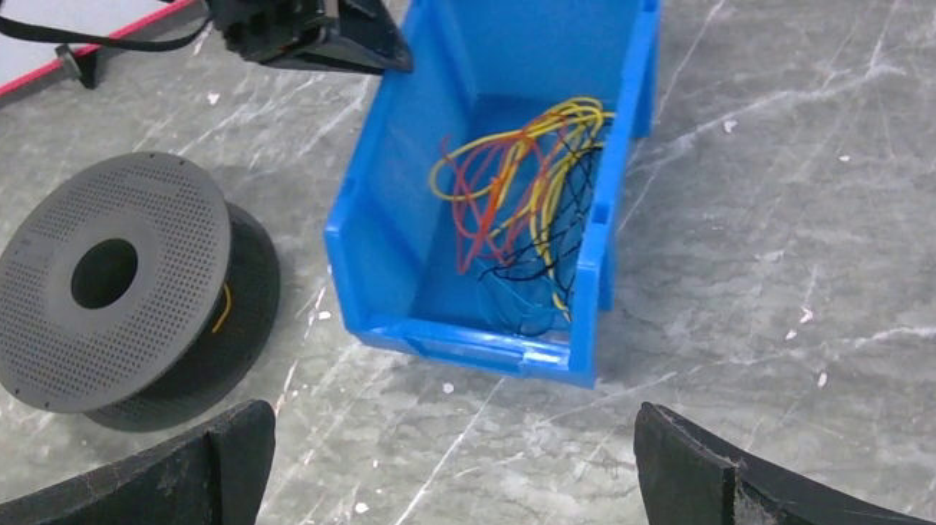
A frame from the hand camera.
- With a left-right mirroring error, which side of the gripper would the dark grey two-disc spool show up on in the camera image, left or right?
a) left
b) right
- b
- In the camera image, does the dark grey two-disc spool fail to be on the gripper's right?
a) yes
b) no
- a
